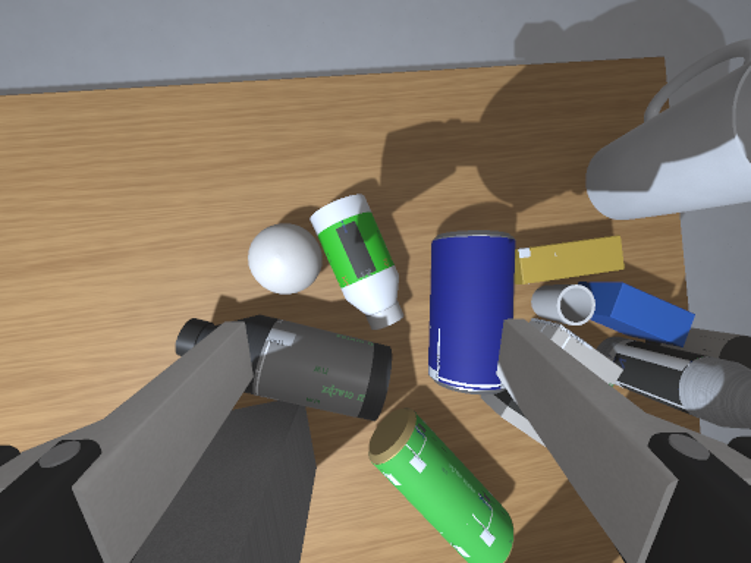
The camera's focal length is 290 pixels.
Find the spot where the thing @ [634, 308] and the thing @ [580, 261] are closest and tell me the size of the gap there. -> About 0.010 m.
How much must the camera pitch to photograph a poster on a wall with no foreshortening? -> About 85 deg.
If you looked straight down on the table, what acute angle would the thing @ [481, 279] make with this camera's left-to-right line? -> About 88 deg.
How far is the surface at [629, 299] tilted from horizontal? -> About 0 deg.
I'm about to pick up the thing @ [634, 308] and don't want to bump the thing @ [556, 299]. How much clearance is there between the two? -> About 0.005 m.
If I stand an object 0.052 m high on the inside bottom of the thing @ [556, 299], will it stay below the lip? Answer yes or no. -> No.
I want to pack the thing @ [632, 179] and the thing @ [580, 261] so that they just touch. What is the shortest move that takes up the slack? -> About 0.030 m.
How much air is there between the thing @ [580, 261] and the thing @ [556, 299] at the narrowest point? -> About 0.007 m.
